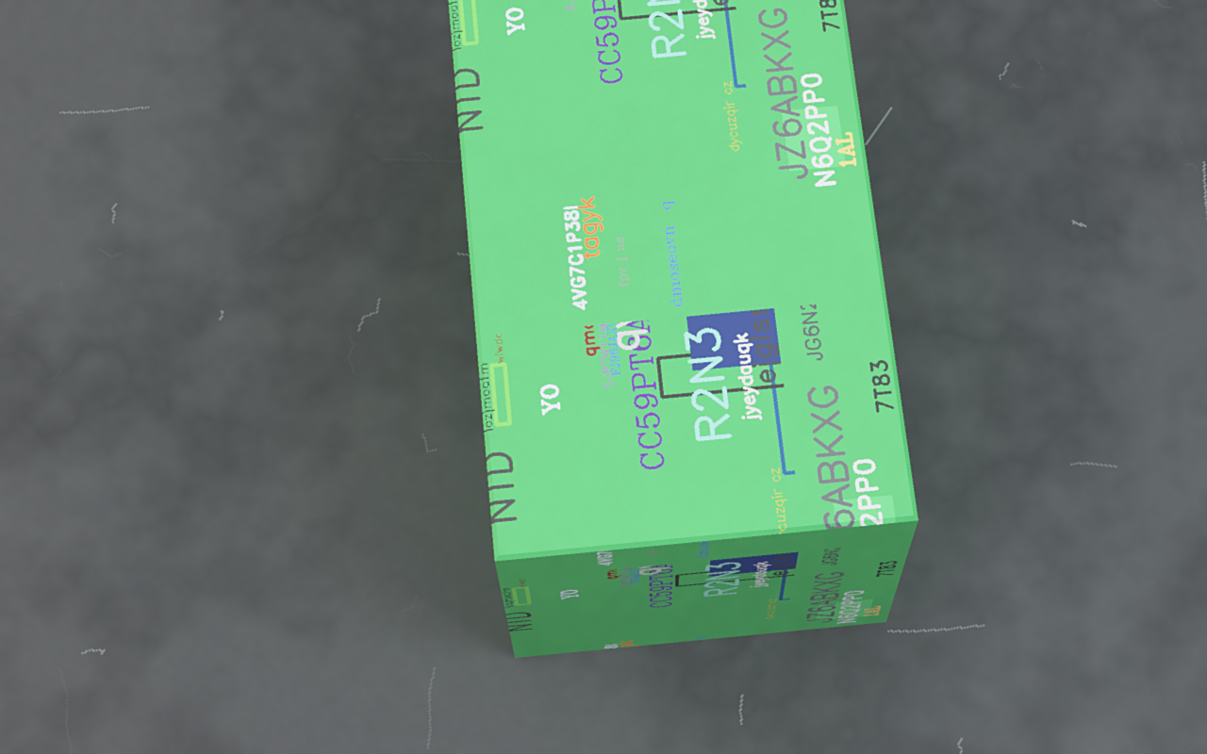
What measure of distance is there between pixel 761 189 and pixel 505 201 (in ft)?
0.16

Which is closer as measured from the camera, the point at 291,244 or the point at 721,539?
the point at 721,539

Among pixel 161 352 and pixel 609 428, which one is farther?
pixel 161 352

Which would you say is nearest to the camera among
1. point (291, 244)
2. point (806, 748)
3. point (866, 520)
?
point (866, 520)

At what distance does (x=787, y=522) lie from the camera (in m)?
0.47

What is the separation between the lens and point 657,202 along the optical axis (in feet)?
1.62

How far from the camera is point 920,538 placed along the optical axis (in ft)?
1.79

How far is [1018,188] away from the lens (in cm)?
57.3

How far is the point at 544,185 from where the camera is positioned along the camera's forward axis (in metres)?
0.50

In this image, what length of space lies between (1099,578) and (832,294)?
100mm

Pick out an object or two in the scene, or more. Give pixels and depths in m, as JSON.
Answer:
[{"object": "box", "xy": [678, 320], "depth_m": 0.486}]

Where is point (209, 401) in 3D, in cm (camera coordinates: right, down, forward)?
(-8.5, 0.5, 55.9)

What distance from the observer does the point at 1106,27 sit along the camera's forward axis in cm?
58.7

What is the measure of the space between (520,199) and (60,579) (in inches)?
5.31

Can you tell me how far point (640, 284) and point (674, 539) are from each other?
0.05 metres

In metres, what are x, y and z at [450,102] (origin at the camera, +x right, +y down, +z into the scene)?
(-0.035, -0.062, 0.583)

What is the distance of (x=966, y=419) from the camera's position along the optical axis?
0.55 meters

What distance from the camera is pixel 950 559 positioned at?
21.40 inches
